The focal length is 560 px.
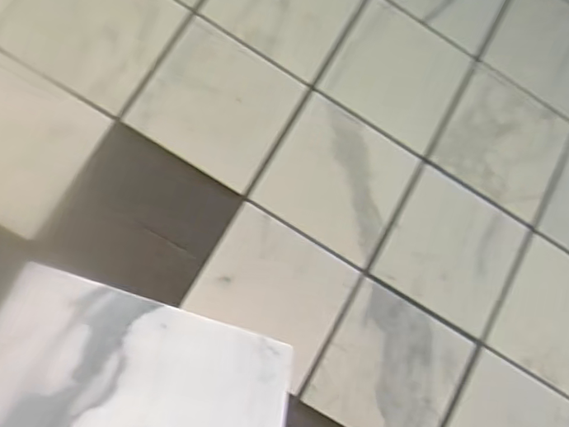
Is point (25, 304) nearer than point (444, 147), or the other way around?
point (25, 304)

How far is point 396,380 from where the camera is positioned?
1307 mm

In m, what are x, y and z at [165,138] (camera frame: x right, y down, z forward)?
(-0.269, -0.169, 1.256)

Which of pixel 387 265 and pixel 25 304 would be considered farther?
pixel 387 265

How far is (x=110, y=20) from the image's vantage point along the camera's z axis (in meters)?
1.228

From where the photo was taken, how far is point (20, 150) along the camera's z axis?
120.8 centimetres

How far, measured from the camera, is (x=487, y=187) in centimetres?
135.2

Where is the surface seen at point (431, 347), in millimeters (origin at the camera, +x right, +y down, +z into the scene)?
(352, 321, 1332)

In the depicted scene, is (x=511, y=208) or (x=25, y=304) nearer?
(x=25, y=304)

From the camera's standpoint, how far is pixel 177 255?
1.266 meters

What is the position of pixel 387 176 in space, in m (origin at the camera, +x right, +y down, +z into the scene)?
(0.246, -0.087, 1.325)

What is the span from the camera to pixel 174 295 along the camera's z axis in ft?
4.125

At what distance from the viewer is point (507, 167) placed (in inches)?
54.07

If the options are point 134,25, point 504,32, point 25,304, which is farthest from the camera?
point 504,32

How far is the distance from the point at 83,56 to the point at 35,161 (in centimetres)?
25.2

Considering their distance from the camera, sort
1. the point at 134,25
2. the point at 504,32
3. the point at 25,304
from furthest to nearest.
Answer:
the point at 504,32 → the point at 134,25 → the point at 25,304

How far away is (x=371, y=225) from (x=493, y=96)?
1.493ft

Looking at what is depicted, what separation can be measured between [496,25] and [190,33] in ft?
2.488

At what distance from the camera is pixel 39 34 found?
1207mm

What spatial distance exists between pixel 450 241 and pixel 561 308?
0.422 metres

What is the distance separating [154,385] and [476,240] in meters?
0.996

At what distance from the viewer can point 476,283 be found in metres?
1.381

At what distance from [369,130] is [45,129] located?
0.726 m
